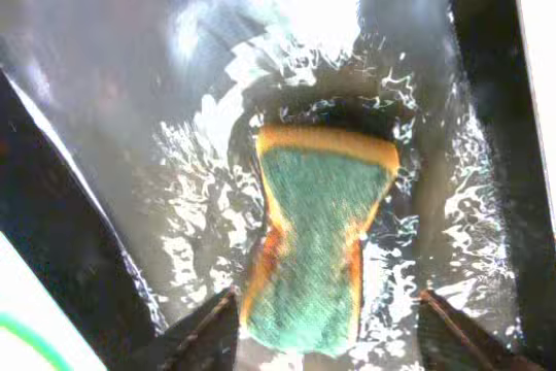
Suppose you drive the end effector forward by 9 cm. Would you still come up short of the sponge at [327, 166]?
no
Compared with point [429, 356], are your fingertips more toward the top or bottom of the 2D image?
top
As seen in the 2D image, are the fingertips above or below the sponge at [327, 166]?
below
